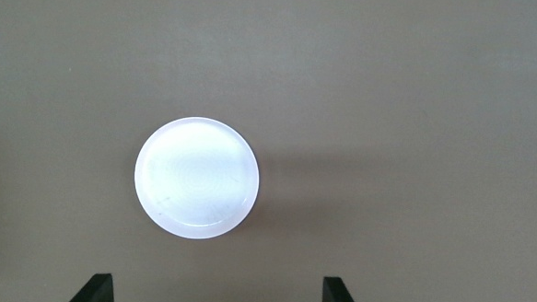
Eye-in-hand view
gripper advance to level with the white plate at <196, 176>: 37.9 cm
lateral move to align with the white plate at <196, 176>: 5.8 cm left
